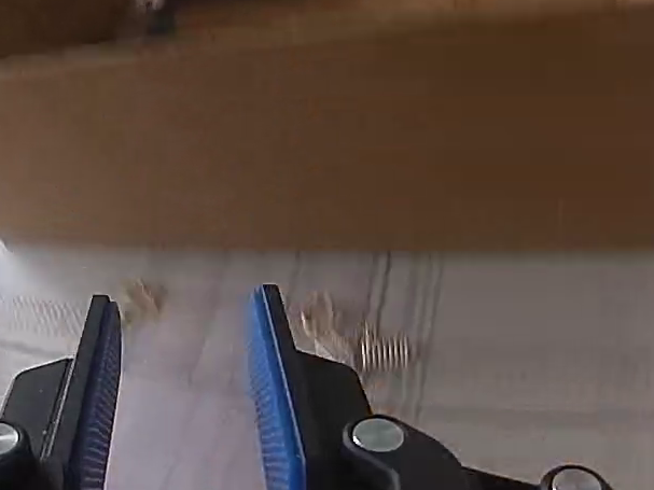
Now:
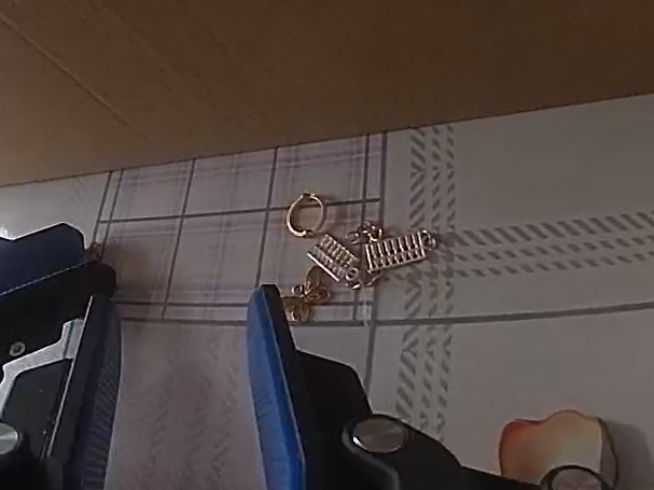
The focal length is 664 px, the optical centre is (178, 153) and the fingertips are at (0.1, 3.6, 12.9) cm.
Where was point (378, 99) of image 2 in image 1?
[387, 226]
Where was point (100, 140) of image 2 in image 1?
[146, 221]
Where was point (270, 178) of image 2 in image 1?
[291, 279]
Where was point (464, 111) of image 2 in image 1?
[456, 244]
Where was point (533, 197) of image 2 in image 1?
[498, 327]
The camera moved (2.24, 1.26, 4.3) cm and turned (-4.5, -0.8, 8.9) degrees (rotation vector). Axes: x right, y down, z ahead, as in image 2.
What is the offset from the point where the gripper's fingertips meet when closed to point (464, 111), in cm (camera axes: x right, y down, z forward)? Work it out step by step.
Same point in image 1: (456, 244)
Lens distortion: too large to triangulate
Estimated depth ~ 16.5 cm
Right of the camera ~ 7.6 cm
Down from the camera ~ -1.1 cm
Offset = (right, down, depth) - fingertips = (7.6, -1.1, 16.5) - (0.1, 3.6, 12.9) = (7.5, -4.7, 3.6) cm
Is that point where the fingertips would close? no
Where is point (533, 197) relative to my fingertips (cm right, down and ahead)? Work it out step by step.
Same point in image 1: (498, 327)
Lens distortion: too large to triangulate
Estimated depth ~ 14.8 cm
Right of the camera ~ 8.8 cm
Down from the camera ~ 1.1 cm
Offset = (right, down, depth) - fingertips = (8.8, 1.1, 14.8) - (0.1, 3.6, 12.9) = (8.7, -2.5, 1.9) cm
Is that point where the fingertips would close? no
